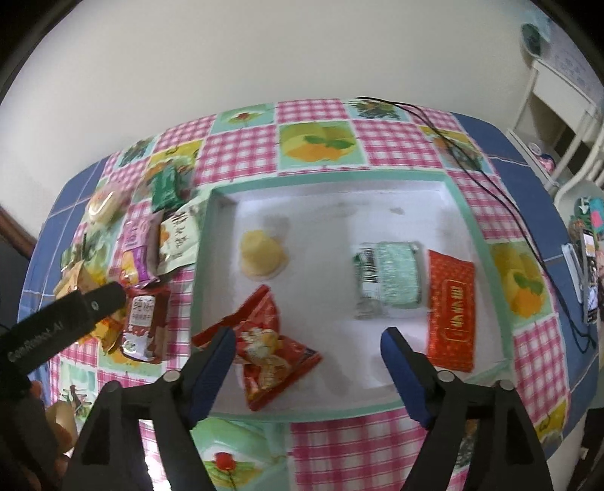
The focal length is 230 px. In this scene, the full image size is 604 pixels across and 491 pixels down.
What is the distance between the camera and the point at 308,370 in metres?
0.179

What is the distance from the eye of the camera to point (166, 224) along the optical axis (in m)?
0.235

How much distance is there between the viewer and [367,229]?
0.778 ft

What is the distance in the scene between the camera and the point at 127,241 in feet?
0.698

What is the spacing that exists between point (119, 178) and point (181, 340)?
0.364 m

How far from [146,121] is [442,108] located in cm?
67.1

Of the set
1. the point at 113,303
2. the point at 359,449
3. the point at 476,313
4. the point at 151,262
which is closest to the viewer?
the point at 113,303

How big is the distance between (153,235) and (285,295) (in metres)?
0.168

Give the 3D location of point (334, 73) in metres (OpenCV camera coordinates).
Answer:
(0.055, -0.369, 0.330)

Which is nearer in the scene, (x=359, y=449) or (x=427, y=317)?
(x=359, y=449)

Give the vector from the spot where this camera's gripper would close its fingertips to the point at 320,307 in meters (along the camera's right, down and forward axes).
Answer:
(0.012, 0.000, 0.075)

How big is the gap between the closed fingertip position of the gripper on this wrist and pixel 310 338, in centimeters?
6.9

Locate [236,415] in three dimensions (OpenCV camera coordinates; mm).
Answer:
(-59, 128, 163)

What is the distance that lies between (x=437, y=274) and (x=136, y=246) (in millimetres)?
320

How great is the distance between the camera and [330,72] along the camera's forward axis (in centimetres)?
32.7

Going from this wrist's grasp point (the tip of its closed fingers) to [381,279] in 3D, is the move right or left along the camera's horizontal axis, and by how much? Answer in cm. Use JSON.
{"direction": "right", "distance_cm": 6.1}

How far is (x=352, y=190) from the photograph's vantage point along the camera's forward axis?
260 millimetres

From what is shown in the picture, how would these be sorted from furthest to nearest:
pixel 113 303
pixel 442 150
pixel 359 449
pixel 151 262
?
pixel 442 150 → pixel 151 262 → pixel 359 449 → pixel 113 303

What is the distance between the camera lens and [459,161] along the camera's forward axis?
286mm

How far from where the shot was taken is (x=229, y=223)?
0.819ft

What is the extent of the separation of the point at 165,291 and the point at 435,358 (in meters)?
0.266

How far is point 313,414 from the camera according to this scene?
15.9 centimetres

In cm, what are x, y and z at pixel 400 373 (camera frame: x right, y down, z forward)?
(3.6, 4.2, 7.8)

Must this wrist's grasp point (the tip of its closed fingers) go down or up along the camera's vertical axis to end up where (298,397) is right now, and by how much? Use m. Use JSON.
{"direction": "down", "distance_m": 0.073}

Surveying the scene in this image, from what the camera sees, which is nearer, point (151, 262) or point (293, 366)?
point (293, 366)

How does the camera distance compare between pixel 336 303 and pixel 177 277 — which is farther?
pixel 177 277

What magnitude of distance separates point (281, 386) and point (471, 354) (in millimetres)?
174
